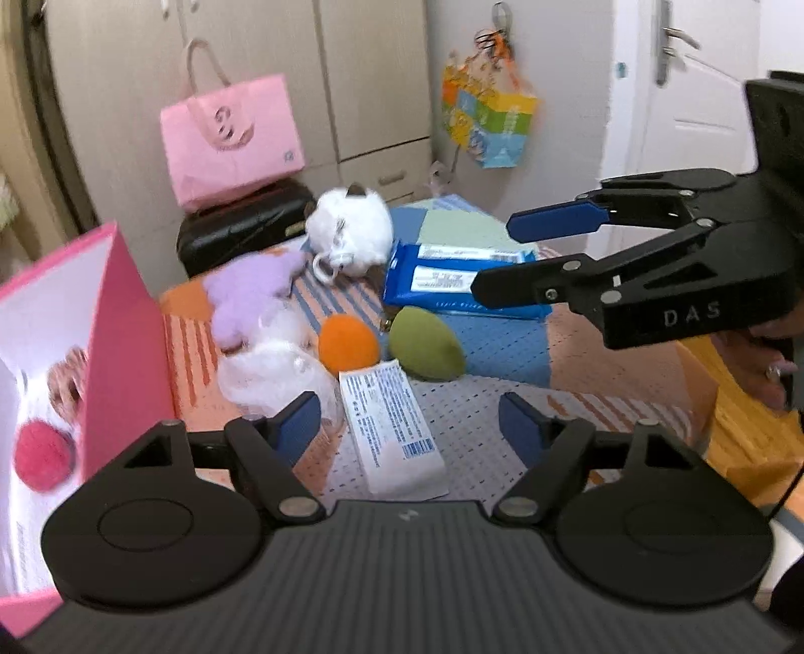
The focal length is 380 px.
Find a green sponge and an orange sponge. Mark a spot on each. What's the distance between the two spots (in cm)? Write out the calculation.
Green sponge: pixel (425, 346), depth: about 23.7 cm
Orange sponge: pixel (347, 341), depth: about 23.1 cm
Gap in the image plane: about 4.9 cm
Depth gap = 23.7 - 23.1 = 0.6 cm
Total distance = sqrt(gap in the image plane^2 + depth gap^2) = sqrt(4.9^2 + 0.6^2) = 4.9 cm
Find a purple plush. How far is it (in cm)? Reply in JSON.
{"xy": [252, 284], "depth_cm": 29.0}
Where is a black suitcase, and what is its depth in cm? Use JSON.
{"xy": [216, 235], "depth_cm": 74.2}
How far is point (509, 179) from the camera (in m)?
0.942
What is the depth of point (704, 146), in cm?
76.2
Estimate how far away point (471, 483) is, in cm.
19.0
